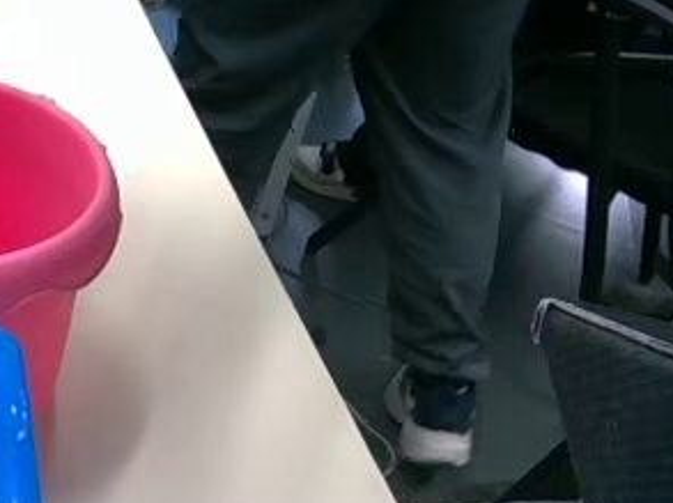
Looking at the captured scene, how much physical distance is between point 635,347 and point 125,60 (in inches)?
18.59

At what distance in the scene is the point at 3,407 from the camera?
0.584 ft

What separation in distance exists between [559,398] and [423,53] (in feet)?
2.947

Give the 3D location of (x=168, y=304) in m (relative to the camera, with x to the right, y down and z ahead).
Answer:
(-0.066, 0.021, 0.346)

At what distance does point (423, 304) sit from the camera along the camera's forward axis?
1093 millimetres

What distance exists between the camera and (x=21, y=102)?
0.260m

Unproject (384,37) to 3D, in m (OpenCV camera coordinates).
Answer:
(0.048, -0.226, 0.978)

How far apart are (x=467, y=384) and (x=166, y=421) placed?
2.856 feet

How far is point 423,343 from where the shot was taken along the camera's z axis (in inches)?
43.67

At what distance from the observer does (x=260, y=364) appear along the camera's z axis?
0.332 metres

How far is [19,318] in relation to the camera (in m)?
0.219

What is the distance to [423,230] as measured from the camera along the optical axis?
1058 mm

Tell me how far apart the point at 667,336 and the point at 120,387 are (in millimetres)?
243

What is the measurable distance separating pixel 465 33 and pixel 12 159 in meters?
0.749

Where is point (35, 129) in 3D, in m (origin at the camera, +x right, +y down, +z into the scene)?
(-0.091, -0.036, 0.262)

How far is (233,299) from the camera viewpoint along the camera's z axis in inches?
14.14

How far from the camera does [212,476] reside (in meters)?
0.280
